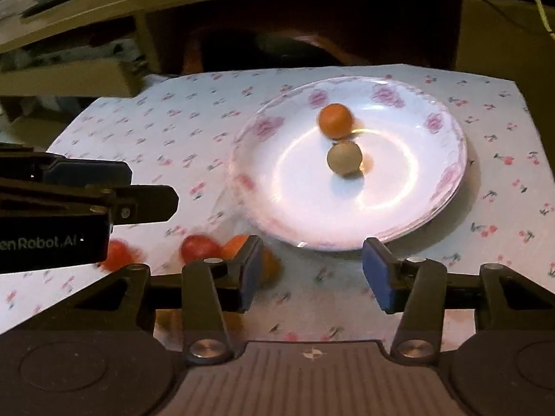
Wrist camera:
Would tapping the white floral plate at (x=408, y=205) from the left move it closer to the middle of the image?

no

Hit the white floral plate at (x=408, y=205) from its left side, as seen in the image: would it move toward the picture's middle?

no

